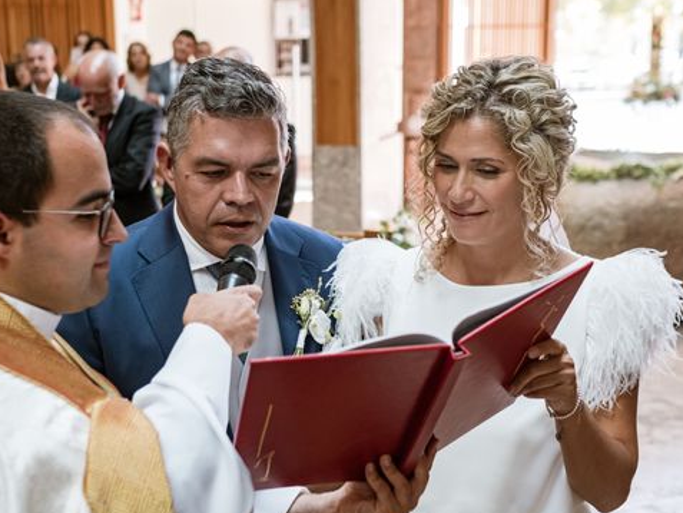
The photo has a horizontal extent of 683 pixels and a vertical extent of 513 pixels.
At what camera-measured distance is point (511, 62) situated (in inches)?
78.1

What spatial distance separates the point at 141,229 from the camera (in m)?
2.07

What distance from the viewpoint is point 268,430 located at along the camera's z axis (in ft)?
4.25

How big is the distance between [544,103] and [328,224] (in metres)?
6.22

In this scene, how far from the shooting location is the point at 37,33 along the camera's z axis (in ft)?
46.8

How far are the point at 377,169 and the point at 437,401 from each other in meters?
7.06

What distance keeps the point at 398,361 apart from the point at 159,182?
5.97 meters

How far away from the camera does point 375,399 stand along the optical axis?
1314 mm

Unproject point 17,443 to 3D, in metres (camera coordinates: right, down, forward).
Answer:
(-0.41, 0.24, 1.19)

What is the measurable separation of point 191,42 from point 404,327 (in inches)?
289

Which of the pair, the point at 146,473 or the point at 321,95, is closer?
the point at 146,473

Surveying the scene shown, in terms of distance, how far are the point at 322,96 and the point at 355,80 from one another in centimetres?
30

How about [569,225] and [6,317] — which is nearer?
[6,317]

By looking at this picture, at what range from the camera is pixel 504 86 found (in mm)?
1924

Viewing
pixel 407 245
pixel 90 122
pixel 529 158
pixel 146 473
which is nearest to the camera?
pixel 146 473

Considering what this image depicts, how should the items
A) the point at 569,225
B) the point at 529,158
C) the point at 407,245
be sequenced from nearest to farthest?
the point at 529,158 < the point at 407,245 < the point at 569,225

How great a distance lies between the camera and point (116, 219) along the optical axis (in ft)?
4.99

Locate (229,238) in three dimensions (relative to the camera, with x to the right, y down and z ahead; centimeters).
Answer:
(-23, -4, 197)

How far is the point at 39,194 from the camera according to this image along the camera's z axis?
1.39m

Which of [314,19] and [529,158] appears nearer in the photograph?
[529,158]

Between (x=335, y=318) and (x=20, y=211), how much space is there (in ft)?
2.75

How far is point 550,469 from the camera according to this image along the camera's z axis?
1.89 meters

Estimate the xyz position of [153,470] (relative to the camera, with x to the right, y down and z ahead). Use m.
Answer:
(-0.25, 0.28, 1.25)
